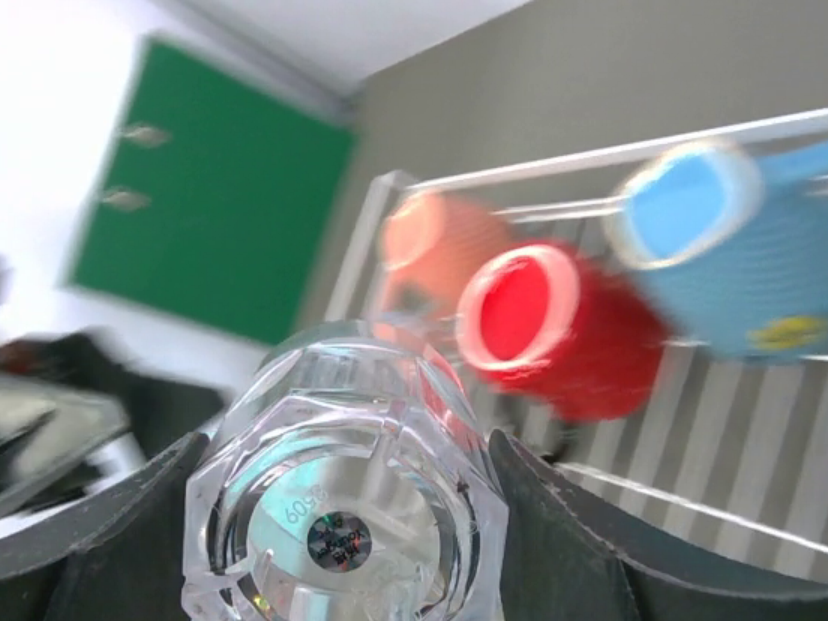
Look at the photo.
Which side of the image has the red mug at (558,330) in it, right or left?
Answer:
right
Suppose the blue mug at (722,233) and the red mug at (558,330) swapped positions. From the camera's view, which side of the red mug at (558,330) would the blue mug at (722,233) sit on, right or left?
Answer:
left
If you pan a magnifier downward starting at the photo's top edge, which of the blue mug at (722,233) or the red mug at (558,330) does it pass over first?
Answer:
the blue mug
